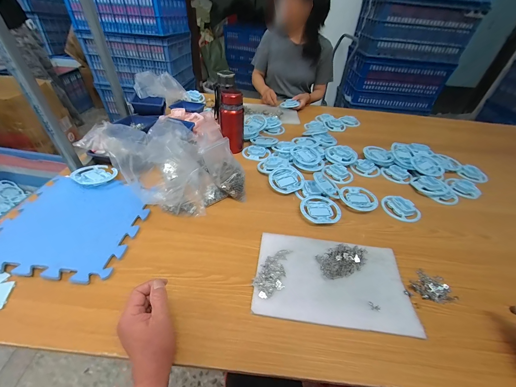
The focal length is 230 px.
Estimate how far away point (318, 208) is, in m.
0.601
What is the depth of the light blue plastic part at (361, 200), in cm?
65.3
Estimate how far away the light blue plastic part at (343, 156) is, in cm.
79.9
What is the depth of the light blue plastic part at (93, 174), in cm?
61.9
